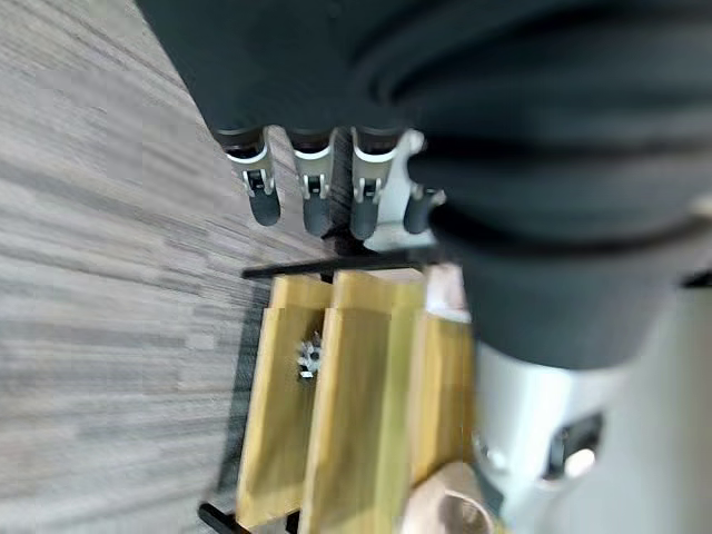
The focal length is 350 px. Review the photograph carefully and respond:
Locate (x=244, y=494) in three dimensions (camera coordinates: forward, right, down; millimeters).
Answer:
(738, -249, 439)

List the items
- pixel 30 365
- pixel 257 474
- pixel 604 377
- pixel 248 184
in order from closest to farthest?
pixel 604 377 < pixel 248 184 < pixel 30 365 < pixel 257 474

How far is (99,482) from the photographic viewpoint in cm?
60.0

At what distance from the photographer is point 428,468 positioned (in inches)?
22.52

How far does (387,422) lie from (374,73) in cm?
77.0

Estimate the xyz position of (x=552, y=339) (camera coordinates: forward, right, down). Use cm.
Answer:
(7.1, 3.9, 1.0)

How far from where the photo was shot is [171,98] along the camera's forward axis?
2.295 ft

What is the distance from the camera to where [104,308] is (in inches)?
23.84

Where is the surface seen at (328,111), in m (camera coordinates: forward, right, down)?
(0.089, -0.008, -0.046)

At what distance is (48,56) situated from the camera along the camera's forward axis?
535mm

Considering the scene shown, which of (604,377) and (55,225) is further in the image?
(55,225)

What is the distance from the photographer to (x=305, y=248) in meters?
1.014

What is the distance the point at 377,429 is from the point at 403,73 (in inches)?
30.55

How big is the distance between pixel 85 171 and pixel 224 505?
74.9cm

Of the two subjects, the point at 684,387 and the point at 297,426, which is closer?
the point at 684,387

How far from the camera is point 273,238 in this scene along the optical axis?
2.994 feet

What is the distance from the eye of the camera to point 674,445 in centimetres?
53.2

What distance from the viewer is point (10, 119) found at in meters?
0.501

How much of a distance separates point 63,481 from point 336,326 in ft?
1.676

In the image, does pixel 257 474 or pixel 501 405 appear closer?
pixel 501 405

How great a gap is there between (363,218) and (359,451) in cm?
65.8

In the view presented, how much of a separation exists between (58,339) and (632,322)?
0.729 metres

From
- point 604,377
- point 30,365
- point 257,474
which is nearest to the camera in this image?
point 604,377
